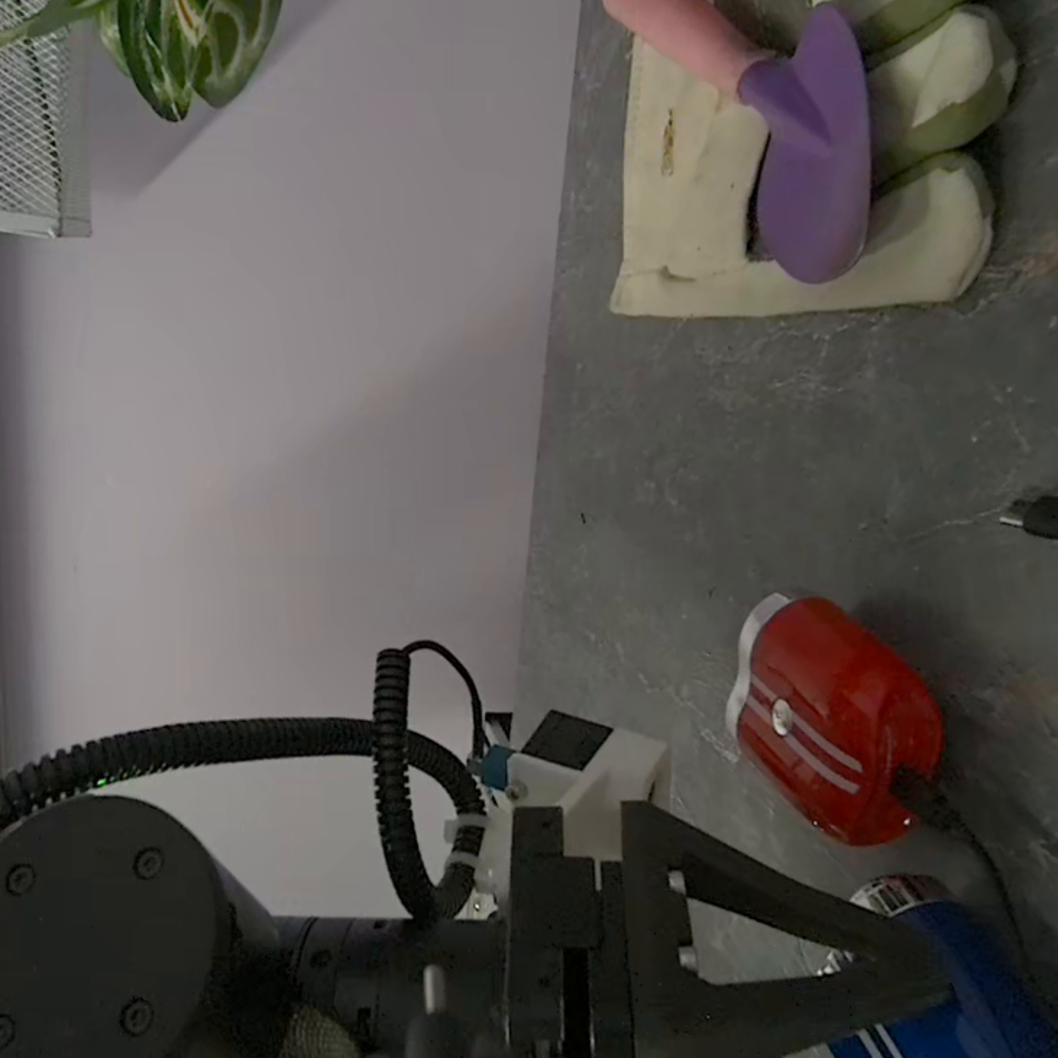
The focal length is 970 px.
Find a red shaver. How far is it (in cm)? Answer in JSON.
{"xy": [835, 718], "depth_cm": 27.2}
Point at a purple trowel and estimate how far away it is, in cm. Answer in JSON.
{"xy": [806, 91], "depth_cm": 32.1}
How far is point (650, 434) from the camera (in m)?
0.47
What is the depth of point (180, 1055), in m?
0.18
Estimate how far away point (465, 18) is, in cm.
60.7
